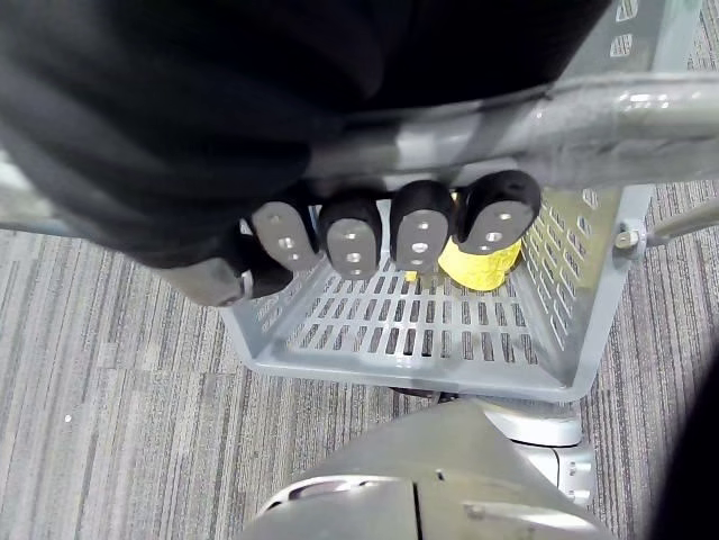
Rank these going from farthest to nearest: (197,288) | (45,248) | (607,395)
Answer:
(45,248) > (607,395) > (197,288)

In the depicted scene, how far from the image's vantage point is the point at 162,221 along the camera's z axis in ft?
0.214

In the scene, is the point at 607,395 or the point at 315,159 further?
the point at 607,395

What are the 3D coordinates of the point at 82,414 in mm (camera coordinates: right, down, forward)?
(-574, 281, 723)

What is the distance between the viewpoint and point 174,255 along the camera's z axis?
79 mm

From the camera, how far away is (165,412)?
68.2 cm

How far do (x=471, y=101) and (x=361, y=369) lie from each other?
252 mm

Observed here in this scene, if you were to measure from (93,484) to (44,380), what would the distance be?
273mm

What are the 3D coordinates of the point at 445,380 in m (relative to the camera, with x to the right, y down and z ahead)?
(0.076, 0.078, 0.271)

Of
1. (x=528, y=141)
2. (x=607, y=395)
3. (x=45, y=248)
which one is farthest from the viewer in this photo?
(x=45, y=248)

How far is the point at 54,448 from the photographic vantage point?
717 mm

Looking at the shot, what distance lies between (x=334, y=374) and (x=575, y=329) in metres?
0.187

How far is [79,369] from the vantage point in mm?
755

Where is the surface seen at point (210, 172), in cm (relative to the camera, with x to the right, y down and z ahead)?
(-2.5, -2.0, 6.1)

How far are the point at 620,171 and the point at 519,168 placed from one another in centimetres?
2.1

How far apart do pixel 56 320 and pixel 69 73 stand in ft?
3.331

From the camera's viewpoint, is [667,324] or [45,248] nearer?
[667,324]

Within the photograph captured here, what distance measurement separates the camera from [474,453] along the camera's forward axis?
0.170 metres

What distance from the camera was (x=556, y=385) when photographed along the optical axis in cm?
25.0

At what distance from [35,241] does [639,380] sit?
1.353 metres

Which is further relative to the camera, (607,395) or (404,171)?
(607,395)

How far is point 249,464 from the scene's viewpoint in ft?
2.029

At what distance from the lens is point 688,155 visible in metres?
0.069
